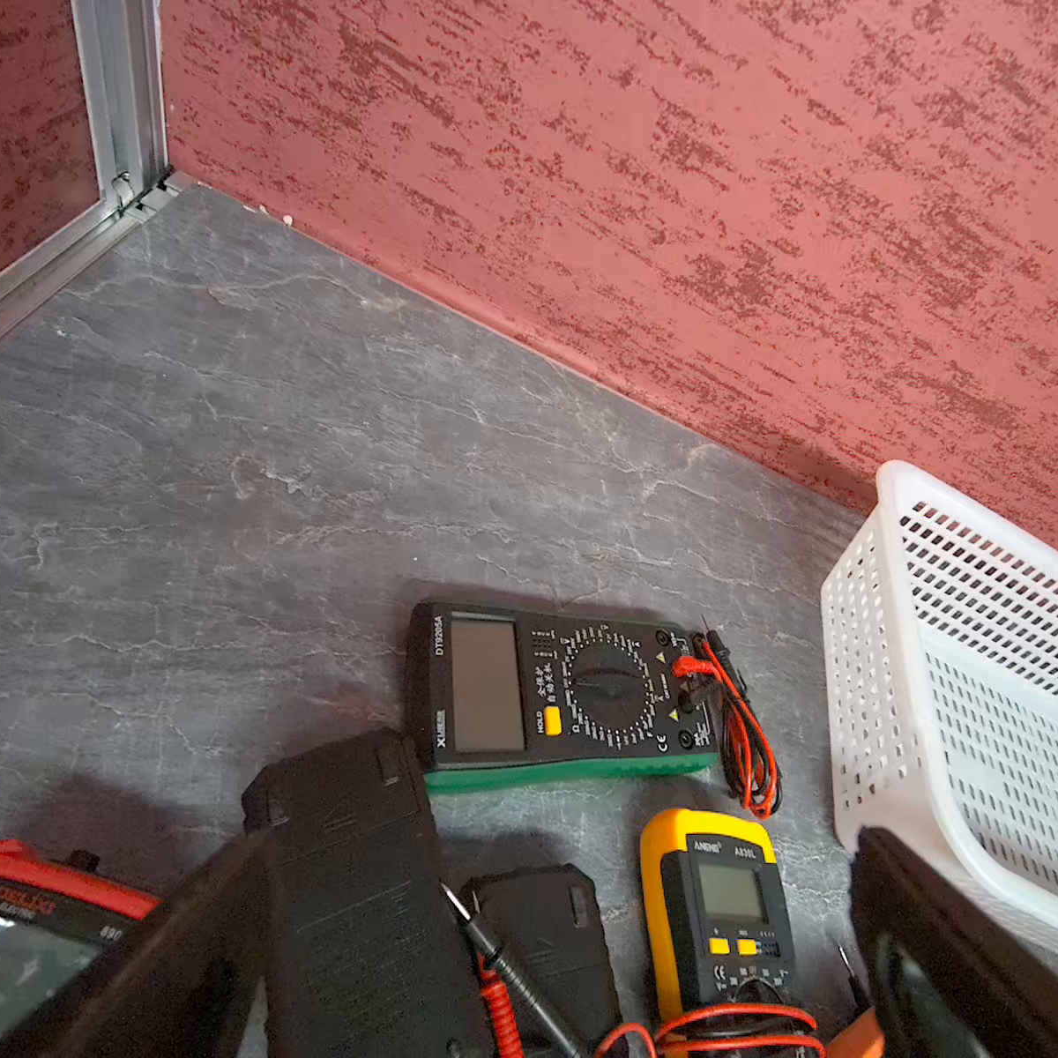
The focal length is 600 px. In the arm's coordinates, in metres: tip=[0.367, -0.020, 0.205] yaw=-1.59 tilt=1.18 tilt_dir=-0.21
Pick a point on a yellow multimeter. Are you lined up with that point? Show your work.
Yellow multimeter: pixel (718, 897)
Spot straight below the gripper: (379, 946)
Offset right in the picture ≈ 0.154 m
Offset up in the picture ≈ 0.024 m
Picture right, in the arm's axes = (cos(yaw), sin(yaw)) = (cos(-1.59), sin(-1.59)) = (-0.019, -1.000)
Picture up, in the arm's axes = (-sin(yaw), cos(yaw)) = (1.000, -0.019)
Move = offset right * picture right + offset up * picture up = 0.154 * (-0.019, -1.000) + 0.024 * (1.000, -0.019) = (0.021, -0.154) m
Target = tip + move = (0.367, -0.020) + (0.021, -0.154) = (0.388, -0.174) m
Distance to move = sqrt(0.021^2 + (-0.154)^2) = 0.155 m
Lined up (within 0.02 m)? 0.155 >= 0.02, so no
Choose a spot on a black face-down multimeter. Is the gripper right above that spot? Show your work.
Black face-down multimeter: pixel (351, 870)
Spot straight below the gripper: (379, 946)
Offset right in the picture ≈ -0.013 m
Offset up in the picture ≈ 0.022 m
Picture right, in the arm's axes = (cos(yaw), sin(yaw)) = (cos(-1.59), sin(-1.59)) = (-0.019, -1.000)
Picture up, in the arm's axes = (-sin(yaw), cos(yaw)) = (1.000, -0.019)
Move = offset right * picture right + offset up * picture up = -0.013 * (-0.019, -1.000) + 0.022 * (1.000, -0.019) = (0.022, 0.013) m
Target = tip + move = (0.367, -0.020) + (0.022, 0.013) = (0.389, -0.007) m
Distance to move = sqrt(0.022^2 + 0.013^2) = 0.026 m
Lined up (within 0.02 m)? 0.026 >= 0.02, so no
